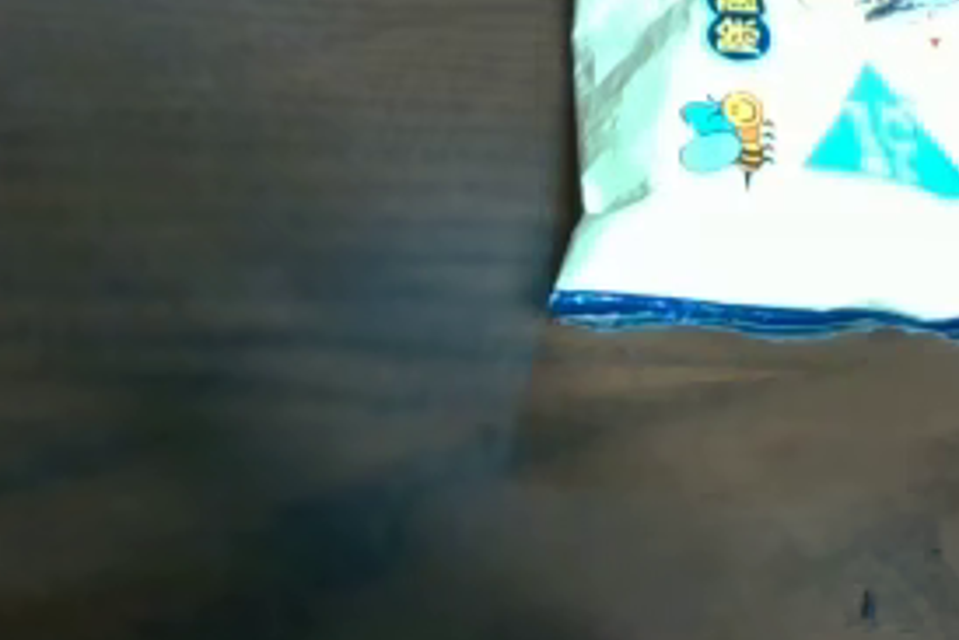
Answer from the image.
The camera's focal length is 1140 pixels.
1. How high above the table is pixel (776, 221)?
1.1 inches
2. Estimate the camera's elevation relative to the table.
6.8 inches
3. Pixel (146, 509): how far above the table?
0.0 inches
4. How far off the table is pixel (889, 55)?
1.4 inches
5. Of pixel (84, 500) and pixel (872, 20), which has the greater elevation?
pixel (872, 20)
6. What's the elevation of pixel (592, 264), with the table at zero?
0.8 inches
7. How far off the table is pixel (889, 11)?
1.4 inches
